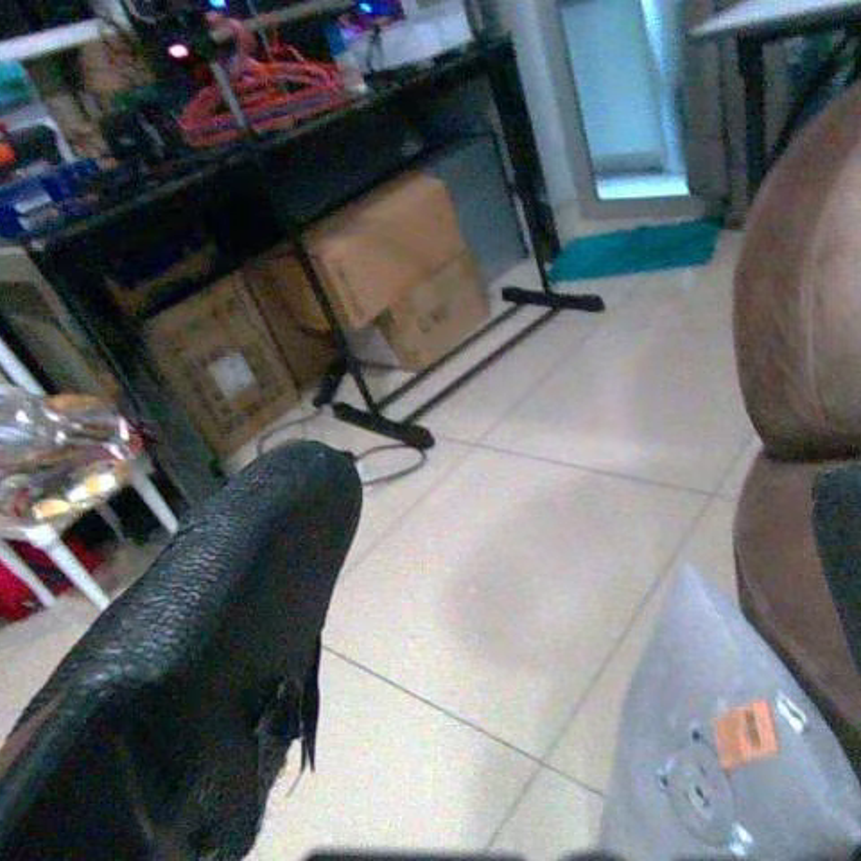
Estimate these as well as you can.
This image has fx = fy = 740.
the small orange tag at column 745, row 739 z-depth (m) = 0.55
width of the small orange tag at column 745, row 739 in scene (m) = 0.05
